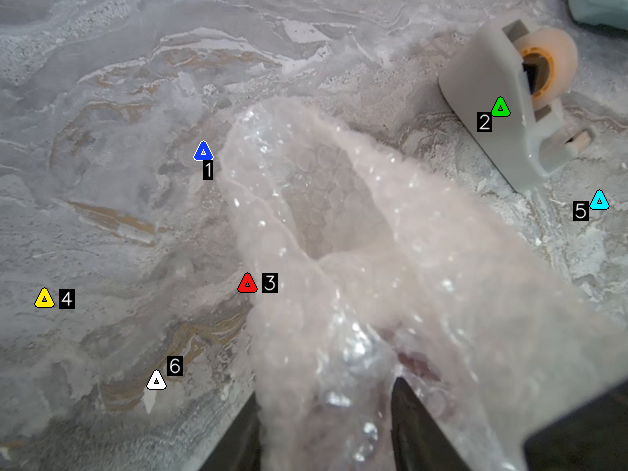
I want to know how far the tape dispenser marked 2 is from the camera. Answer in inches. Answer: 7.2 inches.
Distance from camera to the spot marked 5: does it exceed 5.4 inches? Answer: Yes.
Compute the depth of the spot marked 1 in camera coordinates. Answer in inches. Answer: 7.0 inches.
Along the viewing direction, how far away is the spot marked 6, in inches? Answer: 5.8 inches.
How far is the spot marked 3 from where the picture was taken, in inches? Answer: 6.4 inches.
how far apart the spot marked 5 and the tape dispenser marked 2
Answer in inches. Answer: 5.5 inches.
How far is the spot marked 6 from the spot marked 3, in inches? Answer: 2.6 inches.
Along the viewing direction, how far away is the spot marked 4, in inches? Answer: 5.8 inches.
